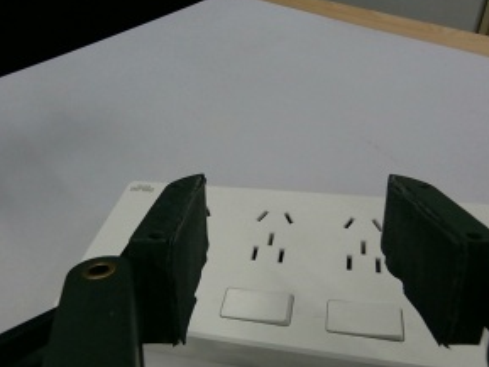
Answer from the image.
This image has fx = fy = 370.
<question>Please work out how wide the switch @ (258,306) is. I need it in centimetres.</question>
<answer>1.2cm</answer>
<question>Find the depth of the switch @ (258,306). I need it in centimetres.</question>
<answer>15.3cm</answer>
<question>Tell me the actual length of the switch @ (258,306). I need it in centimetres.</question>
<answer>2.9cm</answer>
